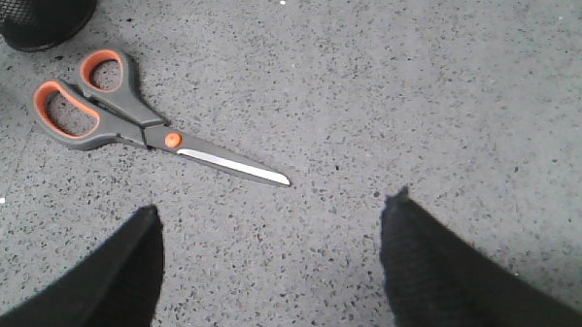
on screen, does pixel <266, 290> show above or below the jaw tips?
below
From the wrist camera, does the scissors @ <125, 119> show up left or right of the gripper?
left
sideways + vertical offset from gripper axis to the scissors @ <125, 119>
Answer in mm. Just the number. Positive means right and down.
[-96, 47]
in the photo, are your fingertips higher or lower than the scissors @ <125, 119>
lower
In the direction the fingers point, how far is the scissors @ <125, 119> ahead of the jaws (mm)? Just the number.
195
